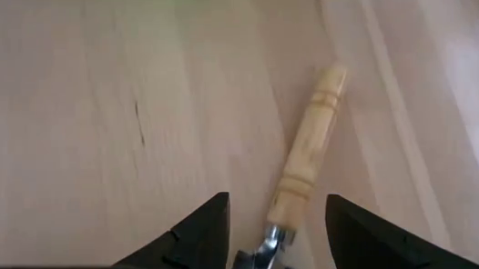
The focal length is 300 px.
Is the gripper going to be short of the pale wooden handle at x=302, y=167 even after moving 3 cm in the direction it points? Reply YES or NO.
YES
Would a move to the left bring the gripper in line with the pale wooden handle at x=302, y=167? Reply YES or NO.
NO
